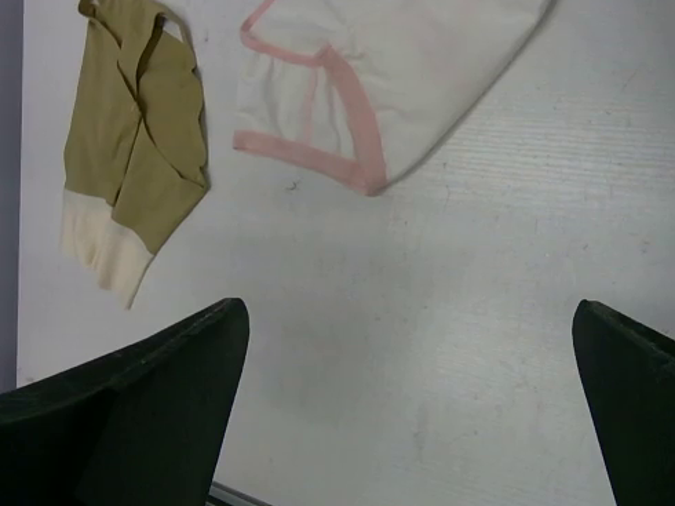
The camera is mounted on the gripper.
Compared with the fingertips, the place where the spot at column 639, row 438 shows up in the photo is lower.
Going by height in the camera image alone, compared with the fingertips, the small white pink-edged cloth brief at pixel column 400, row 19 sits higher.
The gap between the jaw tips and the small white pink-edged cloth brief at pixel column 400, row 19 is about 0.313 metres.
